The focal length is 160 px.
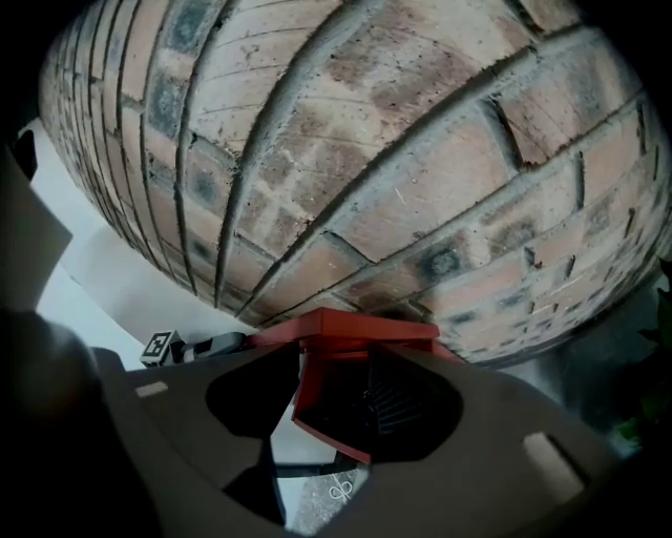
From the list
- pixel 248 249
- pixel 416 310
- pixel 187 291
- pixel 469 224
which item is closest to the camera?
pixel 469 224

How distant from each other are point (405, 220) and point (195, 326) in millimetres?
499

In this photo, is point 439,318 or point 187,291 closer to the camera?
point 439,318

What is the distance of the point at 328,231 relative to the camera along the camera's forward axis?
0.11 metres

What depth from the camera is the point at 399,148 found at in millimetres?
65

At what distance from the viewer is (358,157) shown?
0.07 meters

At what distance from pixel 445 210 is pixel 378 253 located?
0.185ft

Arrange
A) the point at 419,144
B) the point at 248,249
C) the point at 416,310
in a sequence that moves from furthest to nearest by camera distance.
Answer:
the point at 416,310 > the point at 248,249 > the point at 419,144

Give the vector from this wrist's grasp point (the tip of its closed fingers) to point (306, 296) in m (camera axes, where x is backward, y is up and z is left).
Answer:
(-0.092, 0.013, 0.029)

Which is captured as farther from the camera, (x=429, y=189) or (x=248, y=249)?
(x=248, y=249)

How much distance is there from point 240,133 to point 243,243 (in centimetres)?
9.8

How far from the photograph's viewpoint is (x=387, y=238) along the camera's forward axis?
0.353 feet

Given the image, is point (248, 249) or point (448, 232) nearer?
point (448, 232)

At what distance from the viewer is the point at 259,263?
162 mm

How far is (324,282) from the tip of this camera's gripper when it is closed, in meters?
0.07

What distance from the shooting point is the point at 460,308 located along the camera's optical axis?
0.16 metres

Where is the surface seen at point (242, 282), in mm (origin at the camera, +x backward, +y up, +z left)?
(-207, -23, 131)

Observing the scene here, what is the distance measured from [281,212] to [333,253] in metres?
0.05

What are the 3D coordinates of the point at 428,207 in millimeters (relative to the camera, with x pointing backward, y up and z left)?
(-84, 35, -57)

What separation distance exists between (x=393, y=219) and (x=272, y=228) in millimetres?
91

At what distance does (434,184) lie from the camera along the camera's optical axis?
73mm

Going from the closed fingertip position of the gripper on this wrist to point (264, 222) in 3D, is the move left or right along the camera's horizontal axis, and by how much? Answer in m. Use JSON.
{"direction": "left", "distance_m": 0.049}

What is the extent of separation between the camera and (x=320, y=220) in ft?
0.35

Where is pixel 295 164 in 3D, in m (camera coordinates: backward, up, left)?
(-0.080, 0.058, 0.022)

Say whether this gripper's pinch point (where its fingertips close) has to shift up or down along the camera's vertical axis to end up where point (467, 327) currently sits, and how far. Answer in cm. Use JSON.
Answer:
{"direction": "down", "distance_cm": 4.1}

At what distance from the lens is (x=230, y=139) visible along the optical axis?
70 mm

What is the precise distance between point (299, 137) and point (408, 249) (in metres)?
0.10
